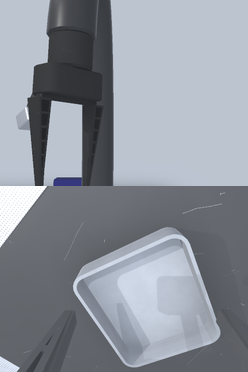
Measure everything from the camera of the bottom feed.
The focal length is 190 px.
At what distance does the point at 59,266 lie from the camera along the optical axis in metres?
0.207

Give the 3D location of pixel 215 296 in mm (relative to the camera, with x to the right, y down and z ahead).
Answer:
(104, 20, 220)

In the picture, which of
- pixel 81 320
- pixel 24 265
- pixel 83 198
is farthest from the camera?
pixel 81 320

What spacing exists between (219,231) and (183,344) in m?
0.130

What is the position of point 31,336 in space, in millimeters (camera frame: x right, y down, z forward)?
(-120, 75, 252)

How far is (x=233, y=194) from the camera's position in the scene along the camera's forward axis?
0.566ft

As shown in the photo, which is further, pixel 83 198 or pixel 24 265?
pixel 24 265

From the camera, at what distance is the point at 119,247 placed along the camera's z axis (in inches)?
7.73

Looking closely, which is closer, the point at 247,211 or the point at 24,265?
the point at 247,211

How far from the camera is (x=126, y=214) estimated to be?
182mm

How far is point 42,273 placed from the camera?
21.1cm

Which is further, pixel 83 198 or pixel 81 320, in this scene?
pixel 81 320

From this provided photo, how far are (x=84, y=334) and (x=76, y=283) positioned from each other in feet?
0.313

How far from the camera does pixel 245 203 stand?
17.6 centimetres

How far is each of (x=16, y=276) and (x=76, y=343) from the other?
11.3 centimetres

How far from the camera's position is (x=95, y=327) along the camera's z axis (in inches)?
9.58

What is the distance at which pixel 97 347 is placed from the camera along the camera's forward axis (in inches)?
10.18

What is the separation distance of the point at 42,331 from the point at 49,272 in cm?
8.6

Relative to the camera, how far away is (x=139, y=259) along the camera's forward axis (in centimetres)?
19.8

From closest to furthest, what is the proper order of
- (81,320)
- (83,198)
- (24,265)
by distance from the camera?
(83,198), (24,265), (81,320)

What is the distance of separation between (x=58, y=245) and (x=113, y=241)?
5.6 centimetres

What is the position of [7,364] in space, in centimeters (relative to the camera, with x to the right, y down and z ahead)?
(-99.7, 73.3, 165.4)

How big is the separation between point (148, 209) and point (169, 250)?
1.73 inches
